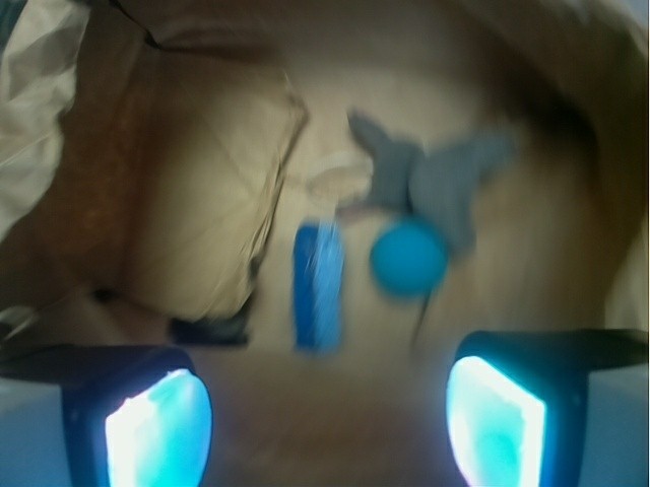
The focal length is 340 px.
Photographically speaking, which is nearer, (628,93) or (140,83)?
(628,93)

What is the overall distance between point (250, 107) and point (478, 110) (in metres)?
0.130

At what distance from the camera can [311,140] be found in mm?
191

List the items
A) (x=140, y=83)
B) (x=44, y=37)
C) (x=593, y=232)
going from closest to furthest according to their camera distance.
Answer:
1. (x=44, y=37)
2. (x=593, y=232)
3. (x=140, y=83)

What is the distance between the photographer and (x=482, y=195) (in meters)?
0.185

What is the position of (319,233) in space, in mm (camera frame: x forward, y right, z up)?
(170, 5, 7)

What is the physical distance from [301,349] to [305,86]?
150 millimetres

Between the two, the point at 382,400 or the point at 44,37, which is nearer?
the point at 44,37

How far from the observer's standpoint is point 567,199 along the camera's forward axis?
172 mm

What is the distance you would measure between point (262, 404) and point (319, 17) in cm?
21.6

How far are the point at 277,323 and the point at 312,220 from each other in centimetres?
6.3

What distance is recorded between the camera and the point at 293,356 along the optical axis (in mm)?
195

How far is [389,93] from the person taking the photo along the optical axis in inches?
7.36

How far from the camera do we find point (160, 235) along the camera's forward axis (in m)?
0.197

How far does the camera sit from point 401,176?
0.540ft

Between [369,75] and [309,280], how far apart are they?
0.393 ft

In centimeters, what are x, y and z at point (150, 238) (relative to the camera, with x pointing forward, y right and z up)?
(19.8, -9.4, 0.6)

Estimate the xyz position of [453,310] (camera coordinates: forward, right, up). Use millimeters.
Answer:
(189, 83, -36)

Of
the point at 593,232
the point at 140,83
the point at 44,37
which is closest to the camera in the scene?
the point at 44,37

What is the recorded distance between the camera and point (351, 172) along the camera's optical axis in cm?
19.2

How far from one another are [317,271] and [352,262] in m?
0.033

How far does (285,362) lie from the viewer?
0.194 meters
